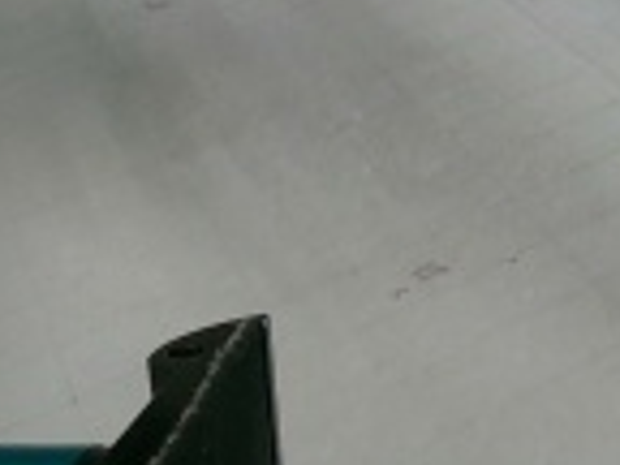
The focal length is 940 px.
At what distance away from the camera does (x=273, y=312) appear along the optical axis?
0.771 feet

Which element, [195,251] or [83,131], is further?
[83,131]

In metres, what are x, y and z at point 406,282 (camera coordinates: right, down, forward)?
(0.024, 0.012, 0.232)

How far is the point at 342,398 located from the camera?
0.685ft

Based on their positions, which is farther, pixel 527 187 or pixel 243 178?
pixel 243 178

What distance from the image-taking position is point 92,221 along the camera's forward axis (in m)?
0.280

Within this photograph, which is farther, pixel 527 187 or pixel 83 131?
pixel 83 131

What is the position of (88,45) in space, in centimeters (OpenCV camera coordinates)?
(-7.6, -6.5, 36.3)

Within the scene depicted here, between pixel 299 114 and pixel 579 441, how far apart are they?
5.95 inches

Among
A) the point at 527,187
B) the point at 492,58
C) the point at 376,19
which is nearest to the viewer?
the point at 527,187

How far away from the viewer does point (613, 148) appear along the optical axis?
10.01 inches

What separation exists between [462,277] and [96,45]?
18.9 cm

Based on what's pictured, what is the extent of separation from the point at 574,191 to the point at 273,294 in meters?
0.083

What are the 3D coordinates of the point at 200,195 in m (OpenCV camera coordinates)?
(-0.030, -0.010, 0.278)

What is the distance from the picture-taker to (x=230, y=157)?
0.951ft

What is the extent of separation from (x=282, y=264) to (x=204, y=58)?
4.59 inches

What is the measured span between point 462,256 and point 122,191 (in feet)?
0.352

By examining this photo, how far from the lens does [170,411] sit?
0.276ft

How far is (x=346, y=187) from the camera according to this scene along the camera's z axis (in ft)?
0.876

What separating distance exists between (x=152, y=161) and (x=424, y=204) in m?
0.089

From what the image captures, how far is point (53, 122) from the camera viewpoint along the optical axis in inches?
12.84

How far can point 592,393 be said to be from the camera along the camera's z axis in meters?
0.192

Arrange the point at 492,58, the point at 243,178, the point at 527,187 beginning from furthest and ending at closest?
the point at 492,58, the point at 243,178, the point at 527,187
